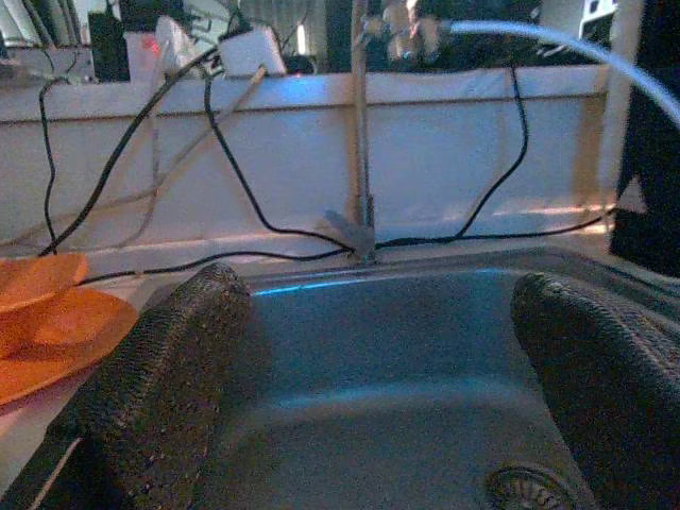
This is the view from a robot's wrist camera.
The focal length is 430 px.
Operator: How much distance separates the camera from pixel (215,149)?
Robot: roughly 51.4 centimeters
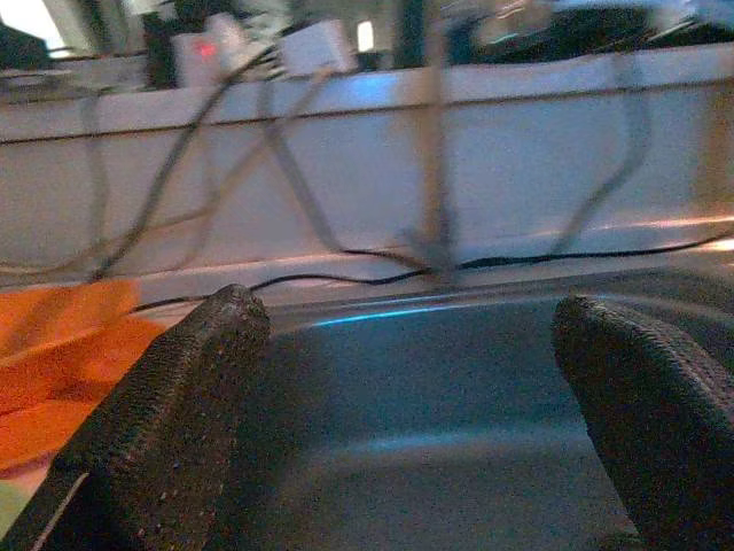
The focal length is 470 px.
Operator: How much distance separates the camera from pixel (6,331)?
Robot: roughly 41.7 centimeters
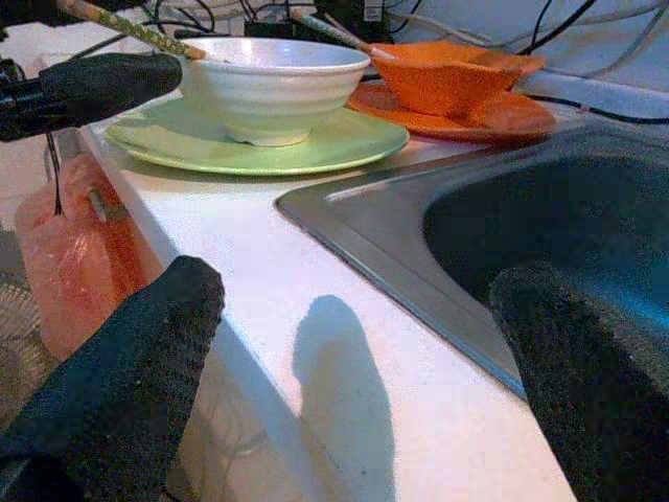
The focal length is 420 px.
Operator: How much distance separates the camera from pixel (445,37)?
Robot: roughly 64.8 centimeters
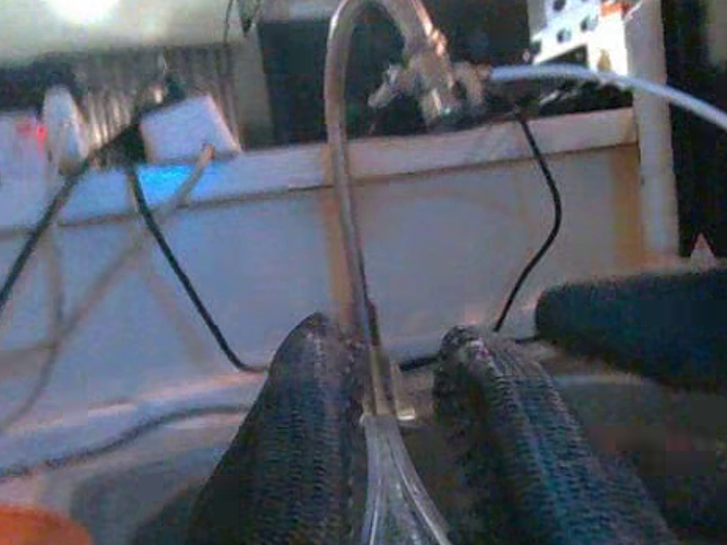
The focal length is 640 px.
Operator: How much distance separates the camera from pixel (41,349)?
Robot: roughly 49.4 centimeters
